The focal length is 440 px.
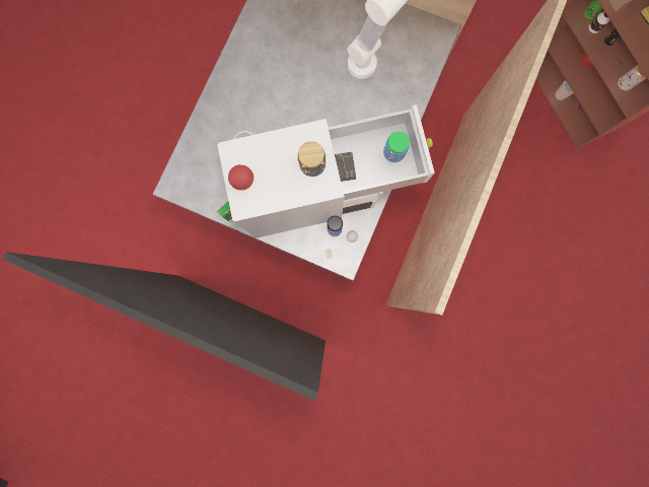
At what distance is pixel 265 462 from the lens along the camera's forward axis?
6.914 ft

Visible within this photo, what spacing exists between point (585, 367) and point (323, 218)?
1.592 m

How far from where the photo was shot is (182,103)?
2334 mm

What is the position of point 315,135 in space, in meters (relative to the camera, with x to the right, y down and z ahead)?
(-0.025, -0.307, 1.243)

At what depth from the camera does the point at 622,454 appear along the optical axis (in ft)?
6.837

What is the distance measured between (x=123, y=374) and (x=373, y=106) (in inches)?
68.73

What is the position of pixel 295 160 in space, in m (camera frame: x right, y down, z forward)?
(-0.082, -0.234, 1.235)

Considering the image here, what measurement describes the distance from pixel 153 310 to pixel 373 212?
0.817 m

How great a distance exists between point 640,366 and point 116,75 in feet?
10.080

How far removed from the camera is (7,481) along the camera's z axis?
2.112m

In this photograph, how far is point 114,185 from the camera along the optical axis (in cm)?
228.7

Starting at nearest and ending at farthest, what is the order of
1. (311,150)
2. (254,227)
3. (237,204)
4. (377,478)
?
1. (311,150)
2. (237,204)
3. (254,227)
4. (377,478)

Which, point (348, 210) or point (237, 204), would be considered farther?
point (348, 210)

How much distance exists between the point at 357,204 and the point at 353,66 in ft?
1.776

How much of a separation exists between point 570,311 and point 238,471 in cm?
180.2

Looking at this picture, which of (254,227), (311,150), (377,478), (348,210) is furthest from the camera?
(377,478)

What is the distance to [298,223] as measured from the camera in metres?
1.471

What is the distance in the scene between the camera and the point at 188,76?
235.2 cm

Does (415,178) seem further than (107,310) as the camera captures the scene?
No

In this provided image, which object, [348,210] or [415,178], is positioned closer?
[415,178]

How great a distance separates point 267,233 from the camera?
152.8 cm

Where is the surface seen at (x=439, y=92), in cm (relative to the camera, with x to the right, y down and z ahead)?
(61.1, -79.9, 231.7)

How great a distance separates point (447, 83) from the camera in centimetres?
232.2
